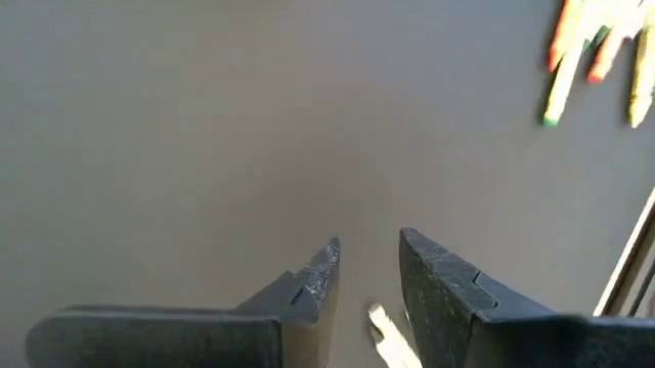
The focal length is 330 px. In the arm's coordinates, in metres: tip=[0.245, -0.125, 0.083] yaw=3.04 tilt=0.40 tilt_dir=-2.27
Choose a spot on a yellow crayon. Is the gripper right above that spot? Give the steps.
Yellow crayon: at (640, 80)
Spot straight below the gripper: (313, 217)
Gap right in the image ≈ 0.226 m
Gap up in the image ≈ 0.090 m
Image right, in the arm's axes = (cos(yaw), sin(yaw)) = (cos(3.04), sin(3.04)) = (-0.995, 0.101)
Image up, in the arm's axes = (-sin(yaw), cos(yaw)) = (-0.101, -0.995)
Move = gap right × image right + gap up × image up = 0.226 × (-0.995, 0.101) + 0.090 × (-0.101, -0.995) = (-0.234, -0.067) m
New position = tip + move = (0.245, -0.125) + (-0.234, -0.067) = (0.011, -0.192) m
Distance to move = √((-0.234)² + (-0.067)²) = 0.243 m
Lined up (within 0.02 m)? 0.243 ≥ 0.02, so no
